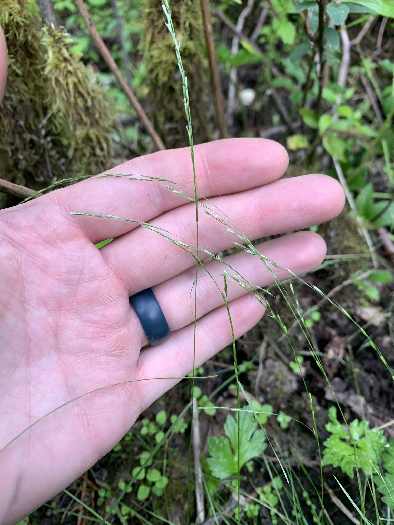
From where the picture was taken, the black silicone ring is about 13.8 centimeters away.
